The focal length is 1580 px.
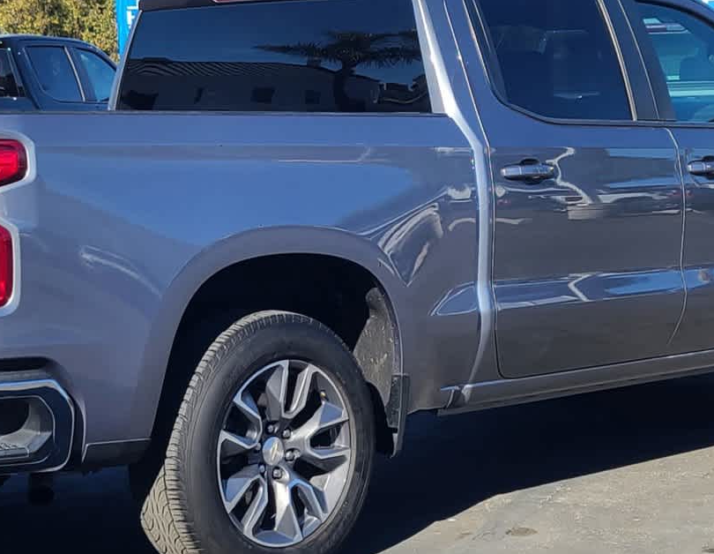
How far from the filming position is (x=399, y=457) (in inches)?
275

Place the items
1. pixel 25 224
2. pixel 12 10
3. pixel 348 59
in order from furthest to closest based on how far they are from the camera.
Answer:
pixel 12 10
pixel 348 59
pixel 25 224

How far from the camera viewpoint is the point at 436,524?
587 centimetres

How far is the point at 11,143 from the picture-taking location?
4286mm

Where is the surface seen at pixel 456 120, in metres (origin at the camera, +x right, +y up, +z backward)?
(0.34, 0.54, -5.46)

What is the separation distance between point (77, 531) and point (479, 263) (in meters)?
1.81

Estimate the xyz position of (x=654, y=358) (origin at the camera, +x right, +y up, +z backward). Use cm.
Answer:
(115, -31, -617)

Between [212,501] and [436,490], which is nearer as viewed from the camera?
[212,501]

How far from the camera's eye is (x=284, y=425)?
16.6 ft

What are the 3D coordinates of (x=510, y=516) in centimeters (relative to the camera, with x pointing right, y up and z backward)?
(57, -89, -594)

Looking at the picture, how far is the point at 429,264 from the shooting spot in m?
5.31

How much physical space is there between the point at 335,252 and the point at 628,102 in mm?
1630

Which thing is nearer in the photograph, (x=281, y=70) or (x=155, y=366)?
(x=155, y=366)

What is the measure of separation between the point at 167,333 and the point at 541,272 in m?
1.59

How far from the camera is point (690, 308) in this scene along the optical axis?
619cm

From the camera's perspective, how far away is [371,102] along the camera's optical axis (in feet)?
18.7

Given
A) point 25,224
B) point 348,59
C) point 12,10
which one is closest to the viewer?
point 25,224

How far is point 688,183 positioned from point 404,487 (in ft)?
5.44

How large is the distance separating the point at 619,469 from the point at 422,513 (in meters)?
1.07

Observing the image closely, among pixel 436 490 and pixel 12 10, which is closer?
pixel 436 490

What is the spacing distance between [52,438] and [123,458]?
0.30m

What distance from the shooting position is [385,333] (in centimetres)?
537

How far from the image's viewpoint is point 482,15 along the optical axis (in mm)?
5747
